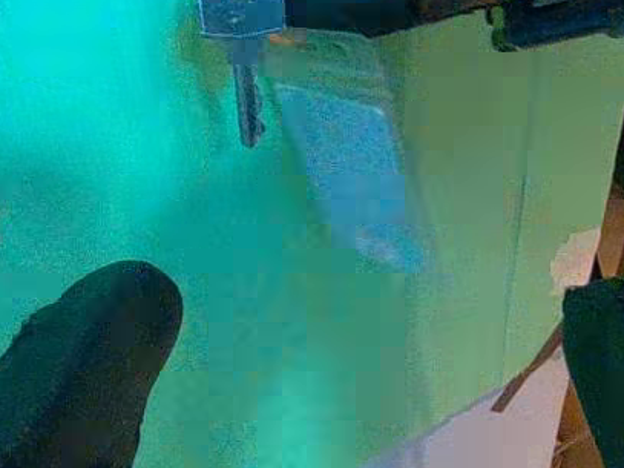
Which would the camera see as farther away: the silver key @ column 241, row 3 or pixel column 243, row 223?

Pixel column 243, row 223

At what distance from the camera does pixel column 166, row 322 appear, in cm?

9.7 cm

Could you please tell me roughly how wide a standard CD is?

About 12 centimetres

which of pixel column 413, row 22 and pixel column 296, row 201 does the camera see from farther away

Pixel column 296, row 201

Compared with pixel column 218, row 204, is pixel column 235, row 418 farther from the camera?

Yes

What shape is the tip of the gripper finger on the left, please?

It is rounded.

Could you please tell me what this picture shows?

It shows a key pointing downwards near the top of a teal and green surface, with two dark gripper fingers at the lower sides.

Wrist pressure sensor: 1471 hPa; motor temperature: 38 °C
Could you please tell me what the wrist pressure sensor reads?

1471 hPa

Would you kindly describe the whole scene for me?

A pale surface tinted teal on the left and green on the right fills most of the view, with a bluish patch near the middle. A key with a dark head points down from the top edge, beside other dark items. Dark gripper fingers reach in from the lower left and the right, and some brown shows along the right edge.

